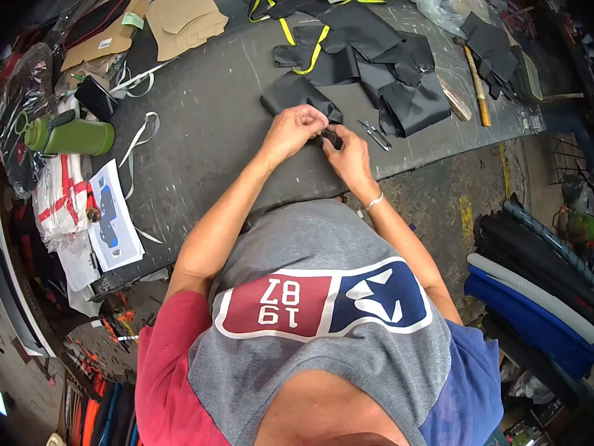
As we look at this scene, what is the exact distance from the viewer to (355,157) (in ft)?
1.286

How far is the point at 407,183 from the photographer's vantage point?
1413 mm

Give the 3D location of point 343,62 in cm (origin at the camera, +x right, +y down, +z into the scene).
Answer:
(10.5, -37.9, 43.4)

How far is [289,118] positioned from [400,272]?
0.963 feet

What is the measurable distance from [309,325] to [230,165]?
0.390 meters

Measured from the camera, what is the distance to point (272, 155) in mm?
353

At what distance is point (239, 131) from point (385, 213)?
1.154 feet

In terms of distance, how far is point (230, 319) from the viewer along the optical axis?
0.722 ft

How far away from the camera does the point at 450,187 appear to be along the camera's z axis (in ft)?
4.740

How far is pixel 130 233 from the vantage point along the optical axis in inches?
19.30

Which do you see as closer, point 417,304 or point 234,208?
point 417,304

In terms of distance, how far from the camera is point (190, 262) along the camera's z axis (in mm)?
324

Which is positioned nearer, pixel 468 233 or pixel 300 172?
pixel 300 172

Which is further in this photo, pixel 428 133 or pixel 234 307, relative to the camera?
pixel 428 133

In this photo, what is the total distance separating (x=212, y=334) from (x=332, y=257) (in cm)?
18.0

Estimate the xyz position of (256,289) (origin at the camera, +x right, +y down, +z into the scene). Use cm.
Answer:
(-4.9, 8.0, 26.4)

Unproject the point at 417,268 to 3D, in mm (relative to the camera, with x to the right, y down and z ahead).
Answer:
(207, 77, 349)

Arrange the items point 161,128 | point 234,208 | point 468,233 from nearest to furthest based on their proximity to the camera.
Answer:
1. point 234,208
2. point 161,128
3. point 468,233

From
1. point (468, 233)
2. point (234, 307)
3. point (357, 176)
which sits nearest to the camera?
point (234, 307)

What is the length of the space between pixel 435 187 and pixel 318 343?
1617 mm

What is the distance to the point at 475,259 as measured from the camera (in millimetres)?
1520

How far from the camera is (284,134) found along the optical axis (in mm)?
350

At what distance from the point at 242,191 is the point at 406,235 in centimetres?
28.9
